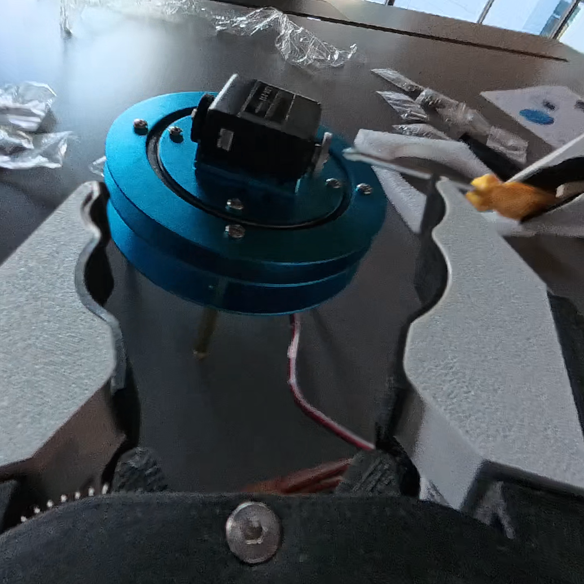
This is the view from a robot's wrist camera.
How far is the spot at pixel column 247, row 44 from me, looking through this camera (centimetres)?
roughly 47.9 centimeters

As seen in the photo, which lies farther from the camera: the spot at pixel column 234, row 380 or the spot at pixel column 488, row 57?
the spot at pixel column 488, row 57

Could you check if the spot at pixel column 150, row 132 is closer to the camera than 9 centimeters? Yes or no?
no

What's the distance to the spot at pixel column 332, row 452 from the camera position (centimetres)?
roughly 20.0 centimeters

Guess how far the spot at pixel column 429, row 256 is from the lens. Use centimetres.
roughly 10.5 centimeters

what depth is the spot at pixel column 487, row 247 at
Use centimetres.
roughly 10.1 centimeters

